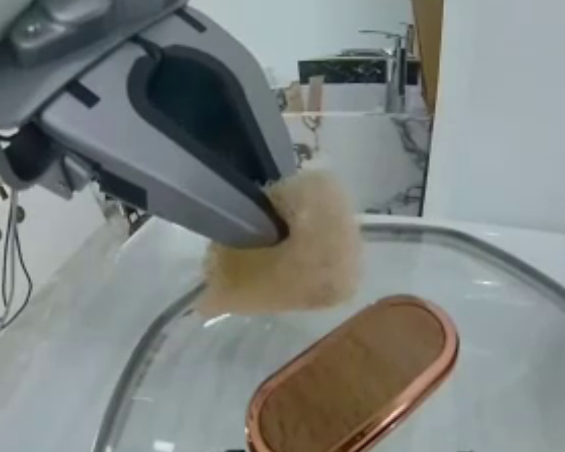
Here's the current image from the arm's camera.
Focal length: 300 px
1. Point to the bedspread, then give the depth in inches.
No bedspread in this image
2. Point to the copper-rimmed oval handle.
(357,388)
